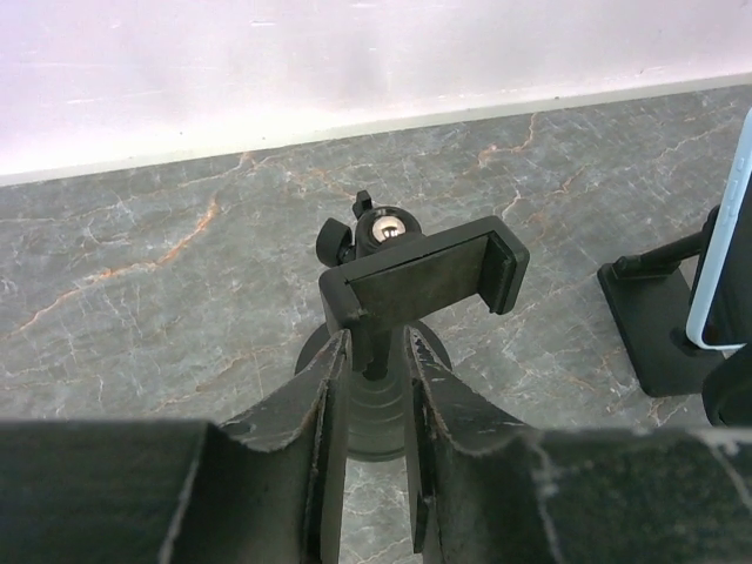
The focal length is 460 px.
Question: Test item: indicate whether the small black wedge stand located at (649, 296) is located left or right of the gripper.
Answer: right

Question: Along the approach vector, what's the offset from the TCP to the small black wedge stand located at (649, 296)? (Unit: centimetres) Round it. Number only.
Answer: 15

